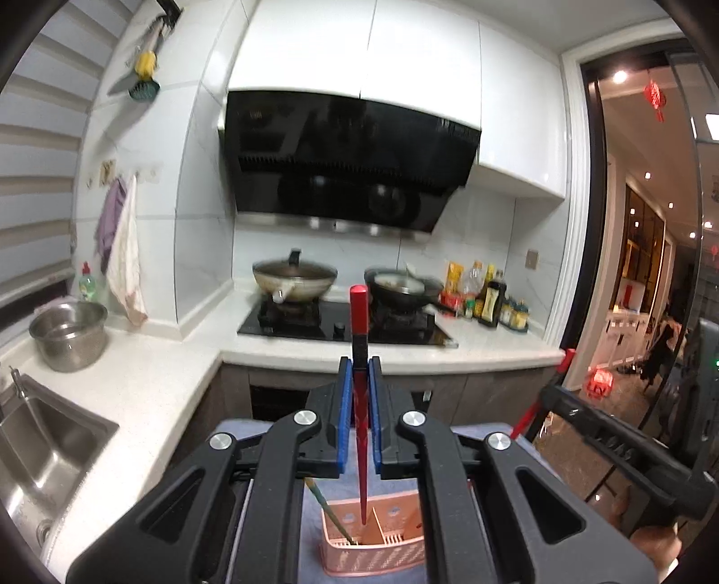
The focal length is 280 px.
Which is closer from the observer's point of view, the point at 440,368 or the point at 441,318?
the point at 440,368

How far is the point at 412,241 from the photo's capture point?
4.309 feet

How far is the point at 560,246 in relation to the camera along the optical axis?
3.295 feet

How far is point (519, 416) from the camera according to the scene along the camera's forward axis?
99.4 cm

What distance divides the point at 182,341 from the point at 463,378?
908 millimetres

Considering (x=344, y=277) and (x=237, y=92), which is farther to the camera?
(x=344, y=277)

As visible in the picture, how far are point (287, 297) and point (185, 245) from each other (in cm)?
37.9

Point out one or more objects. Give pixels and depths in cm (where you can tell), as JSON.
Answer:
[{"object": "black hob", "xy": [342, 323], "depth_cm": 93.2}, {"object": "steel sink", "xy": [40, 449]}, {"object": "white counter", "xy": [157, 387], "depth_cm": 47.1}, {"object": "greenish stick", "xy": [325, 508], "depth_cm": 22.6}, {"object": "steel pot", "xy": [68, 335]}, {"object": "pink slotted utensil basket", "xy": [381, 550]}]

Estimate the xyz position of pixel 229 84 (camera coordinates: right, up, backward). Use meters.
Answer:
(-0.437, 0.698, -0.660)

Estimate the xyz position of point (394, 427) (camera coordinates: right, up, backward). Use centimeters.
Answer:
(1.1, -4.2, -7.8)

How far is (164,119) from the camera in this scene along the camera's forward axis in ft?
1.687

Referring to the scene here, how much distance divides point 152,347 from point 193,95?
28.21 inches

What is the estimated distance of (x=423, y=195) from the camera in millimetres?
1086

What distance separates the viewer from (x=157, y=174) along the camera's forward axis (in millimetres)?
556

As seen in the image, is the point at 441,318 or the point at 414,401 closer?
the point at 414,401

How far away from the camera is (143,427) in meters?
0.348

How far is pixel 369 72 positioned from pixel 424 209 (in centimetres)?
62.0

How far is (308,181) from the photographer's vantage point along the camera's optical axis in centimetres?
102.5
